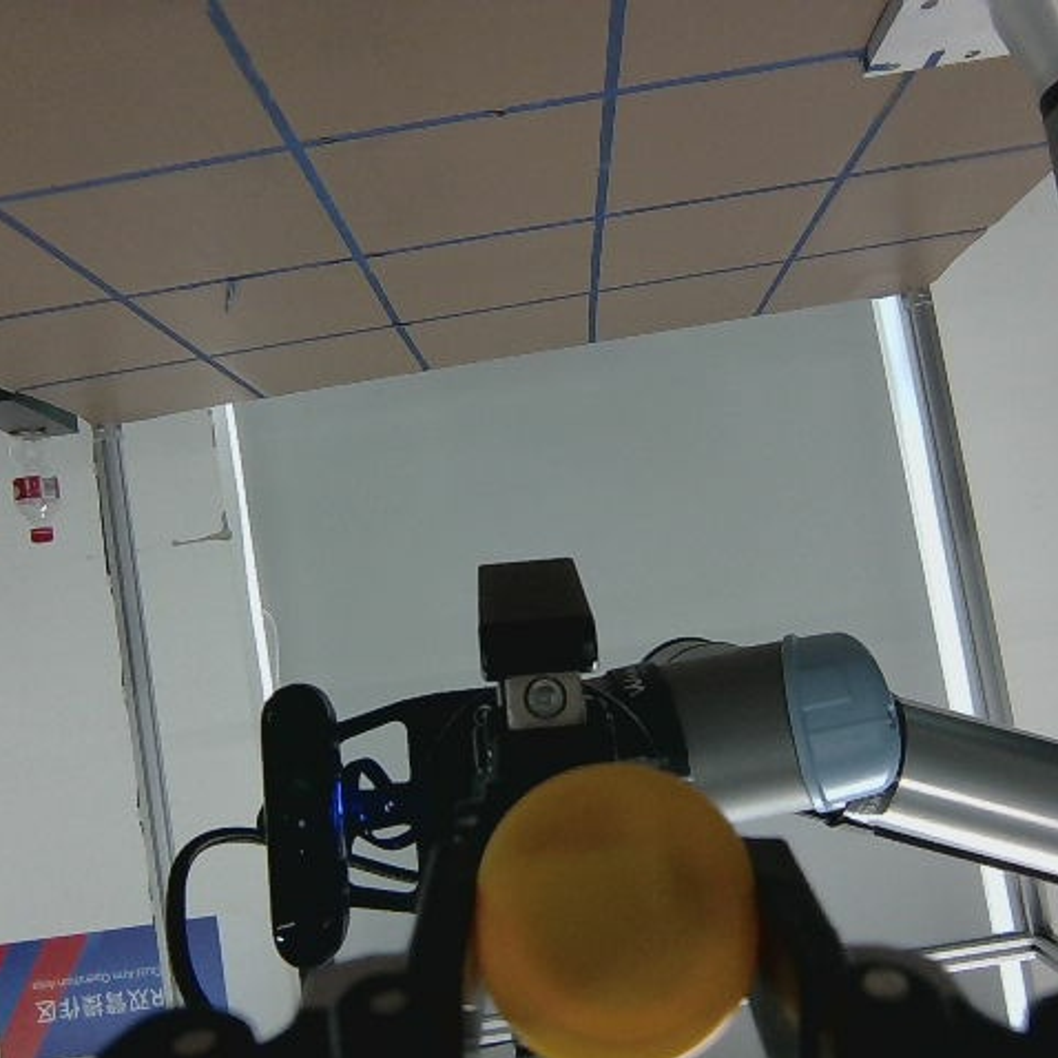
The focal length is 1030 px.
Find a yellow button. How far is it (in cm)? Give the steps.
Position in the image: (614, 906)
Edge pixels: (476, 913), (753, 913)
Apparent size = 753 - 476 = 277 px
Actual size ≈ 3.6 cm
Depth = focal length × actual size / apparent size = 1030 × 3.6 / 277 = 13.4 cm
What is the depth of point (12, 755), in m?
2.579
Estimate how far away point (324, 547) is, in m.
2.643
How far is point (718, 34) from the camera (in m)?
0.709
